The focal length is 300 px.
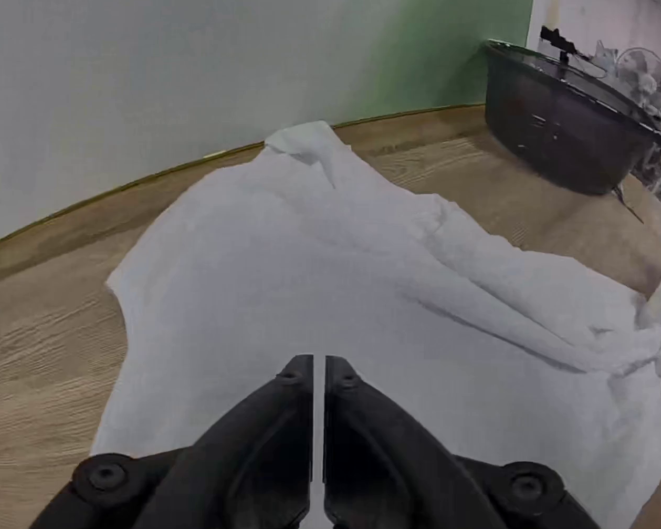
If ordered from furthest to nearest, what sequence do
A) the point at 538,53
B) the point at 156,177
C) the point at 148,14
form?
the point at 538,53 → the point at 156,177 → the point at 148,14

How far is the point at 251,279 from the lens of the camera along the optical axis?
23.7 centimetres

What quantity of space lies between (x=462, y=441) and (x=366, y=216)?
0.204 metres

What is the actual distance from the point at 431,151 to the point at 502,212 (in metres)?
0.143

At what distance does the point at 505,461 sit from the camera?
156 mm

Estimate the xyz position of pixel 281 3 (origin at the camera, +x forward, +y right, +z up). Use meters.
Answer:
(0.257, -0.057, 0.304)

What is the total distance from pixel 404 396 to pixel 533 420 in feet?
0.347

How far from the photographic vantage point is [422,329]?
0.216 m

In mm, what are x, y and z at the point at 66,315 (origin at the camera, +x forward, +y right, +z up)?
(203, -241, -57)

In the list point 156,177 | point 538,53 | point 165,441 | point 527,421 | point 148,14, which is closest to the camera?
point 165,441

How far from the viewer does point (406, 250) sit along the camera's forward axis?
25.3 cm

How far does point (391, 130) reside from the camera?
42.8 cm

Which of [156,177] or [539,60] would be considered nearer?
[156,177]

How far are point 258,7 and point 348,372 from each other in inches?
14.63

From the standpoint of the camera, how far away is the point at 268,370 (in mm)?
196

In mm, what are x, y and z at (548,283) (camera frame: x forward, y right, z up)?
(226, 198, -24)

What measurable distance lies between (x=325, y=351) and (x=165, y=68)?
0.333m

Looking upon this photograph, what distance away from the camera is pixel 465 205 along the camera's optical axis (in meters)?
0.318

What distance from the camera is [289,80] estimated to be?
33.7 centimetres

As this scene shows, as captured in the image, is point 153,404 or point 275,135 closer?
point 153,404

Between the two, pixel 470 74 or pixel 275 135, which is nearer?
pixel 275 135

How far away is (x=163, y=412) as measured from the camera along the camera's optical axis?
0.169m

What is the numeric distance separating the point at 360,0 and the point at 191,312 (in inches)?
16.66
